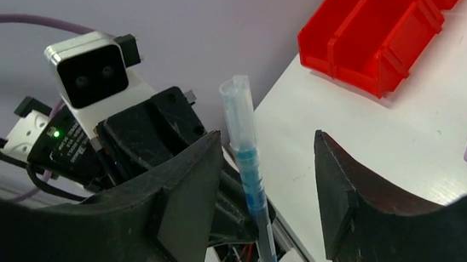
The side offset from the fingertips to the pen @ (235, 93) works out to 11 mm left.
Looking through the camera, the pen @ (235, 93) is about 125 mm away.
